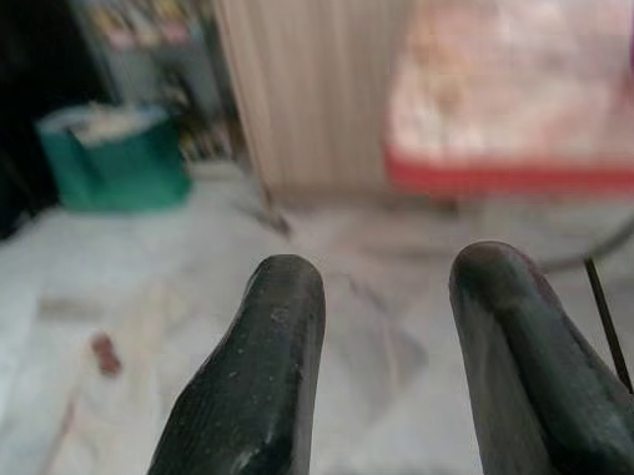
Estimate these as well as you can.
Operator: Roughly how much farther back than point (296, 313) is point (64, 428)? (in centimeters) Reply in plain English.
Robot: Depth difference is 97.1 centimeters.
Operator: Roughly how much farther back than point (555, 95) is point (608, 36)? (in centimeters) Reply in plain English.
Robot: Depth difference is 6.8 centimeters.
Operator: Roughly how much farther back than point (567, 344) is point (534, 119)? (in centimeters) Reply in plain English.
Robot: Depth difference is 19.1 centimeters.
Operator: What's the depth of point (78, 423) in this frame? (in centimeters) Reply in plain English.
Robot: Somewhere near 105.4 centimeters.
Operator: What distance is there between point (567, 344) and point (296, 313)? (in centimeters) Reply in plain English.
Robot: That's roughly 3.9 centimeters.
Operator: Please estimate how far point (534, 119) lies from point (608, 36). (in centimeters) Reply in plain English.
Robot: 14.8 centimeters
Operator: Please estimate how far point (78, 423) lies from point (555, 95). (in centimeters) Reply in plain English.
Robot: About 109.6 centimeters.
